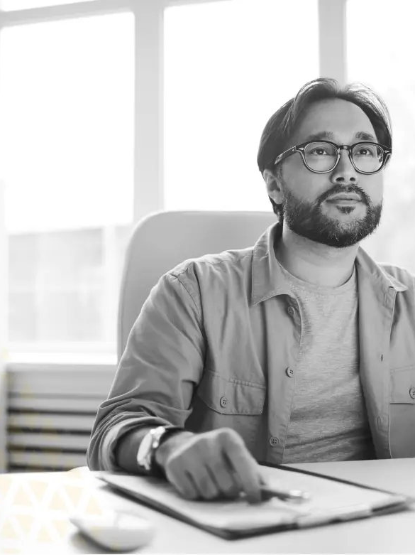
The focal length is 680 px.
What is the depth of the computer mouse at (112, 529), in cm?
51.9
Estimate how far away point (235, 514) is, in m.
0.602
